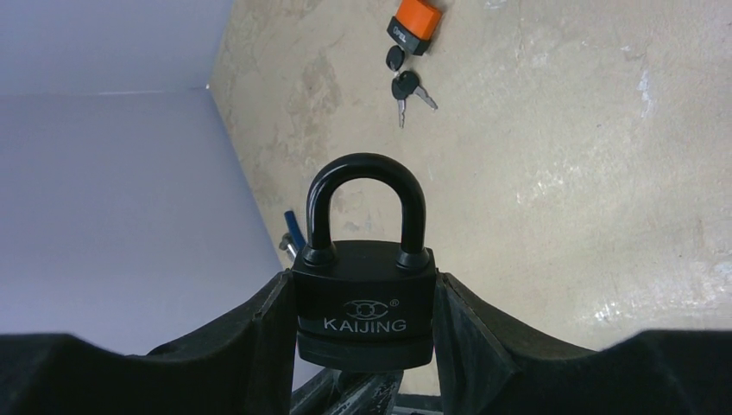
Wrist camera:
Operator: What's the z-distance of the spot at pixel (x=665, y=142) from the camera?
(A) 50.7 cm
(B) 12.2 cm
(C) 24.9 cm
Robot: C
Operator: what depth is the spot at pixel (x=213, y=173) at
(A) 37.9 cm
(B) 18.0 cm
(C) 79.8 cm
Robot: C
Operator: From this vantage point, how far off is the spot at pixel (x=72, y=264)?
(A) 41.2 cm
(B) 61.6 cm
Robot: B
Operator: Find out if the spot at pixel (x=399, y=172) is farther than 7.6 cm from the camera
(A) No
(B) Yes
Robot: B
